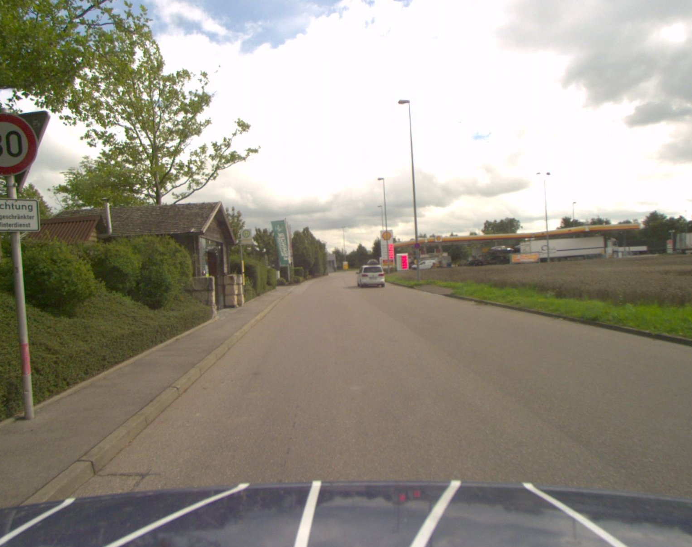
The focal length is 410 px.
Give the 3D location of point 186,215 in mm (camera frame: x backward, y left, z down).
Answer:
(-13185, 5281, -1909)

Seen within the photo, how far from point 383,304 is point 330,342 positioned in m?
8.13

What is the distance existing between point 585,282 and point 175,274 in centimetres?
1252

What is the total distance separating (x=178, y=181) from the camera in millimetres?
23673

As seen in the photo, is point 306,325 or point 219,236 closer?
point 306,325

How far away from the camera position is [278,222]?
135 ft

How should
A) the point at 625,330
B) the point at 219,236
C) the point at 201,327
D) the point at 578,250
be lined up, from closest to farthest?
the point at 625,330 < the point at 201,327 < the point at 219,236 < the point at 578,250

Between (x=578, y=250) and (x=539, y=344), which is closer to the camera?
(x=539, y=344)

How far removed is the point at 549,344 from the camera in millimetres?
8230

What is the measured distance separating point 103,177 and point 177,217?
6590 millimetres

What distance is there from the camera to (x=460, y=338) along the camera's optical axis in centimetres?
929

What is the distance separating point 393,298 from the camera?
19838mm

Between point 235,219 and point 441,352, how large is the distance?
33.1 m

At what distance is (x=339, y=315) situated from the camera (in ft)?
45.7

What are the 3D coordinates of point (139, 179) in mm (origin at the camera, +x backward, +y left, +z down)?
(-22032, 11542, -5165)

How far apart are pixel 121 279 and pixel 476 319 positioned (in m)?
9.05

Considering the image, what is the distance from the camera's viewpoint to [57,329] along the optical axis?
5.55 metres

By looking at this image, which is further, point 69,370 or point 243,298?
point 243,298

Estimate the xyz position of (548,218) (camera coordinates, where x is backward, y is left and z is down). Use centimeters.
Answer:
(-5634, -2636, -725)

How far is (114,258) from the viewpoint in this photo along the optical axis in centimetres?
775

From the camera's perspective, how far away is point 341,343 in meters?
8.88

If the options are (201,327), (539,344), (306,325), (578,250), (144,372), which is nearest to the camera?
(144,372)

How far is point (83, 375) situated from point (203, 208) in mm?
9413
